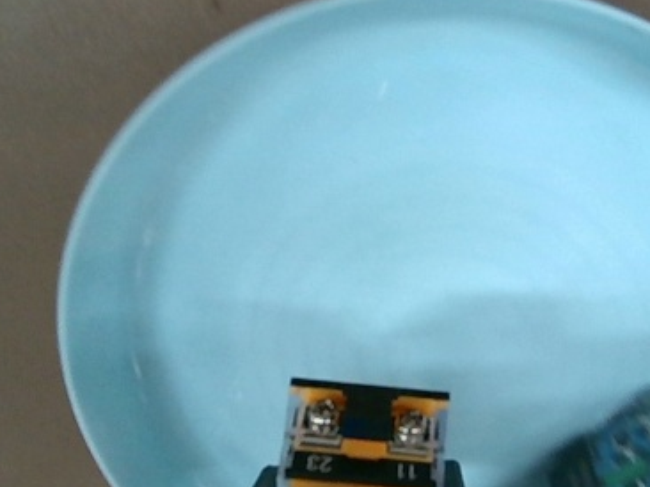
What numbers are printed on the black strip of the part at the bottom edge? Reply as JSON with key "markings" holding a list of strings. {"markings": ["23", "11"]}
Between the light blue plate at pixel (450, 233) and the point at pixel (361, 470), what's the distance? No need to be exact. 6 cm
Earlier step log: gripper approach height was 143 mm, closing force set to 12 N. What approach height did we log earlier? The logged approach height was 143 mm.
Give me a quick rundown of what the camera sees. A large light blue plate fills most of the view, resting on a brown surface. At the bottom edge there's a small black and orange electrical-looking part with metal screws. Something dark and blurry with blue and green bits sits in the lower right corner.
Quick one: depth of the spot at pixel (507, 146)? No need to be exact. 15 cm
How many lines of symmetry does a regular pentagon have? Five lines
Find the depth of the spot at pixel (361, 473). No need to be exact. 12 cm
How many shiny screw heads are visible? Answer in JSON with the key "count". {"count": 2}
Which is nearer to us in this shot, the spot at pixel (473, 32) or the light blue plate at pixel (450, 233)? The spot at pixel (473, 32)
